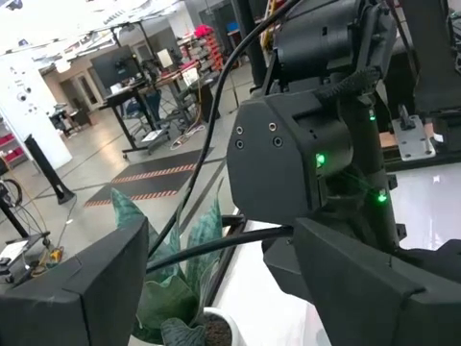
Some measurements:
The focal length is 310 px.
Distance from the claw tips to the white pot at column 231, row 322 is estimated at 264mm.
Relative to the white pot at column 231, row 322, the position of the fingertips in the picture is higher.
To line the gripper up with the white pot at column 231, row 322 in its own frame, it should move 29mm right and 206mm down.
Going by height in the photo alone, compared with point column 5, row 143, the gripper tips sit lower.
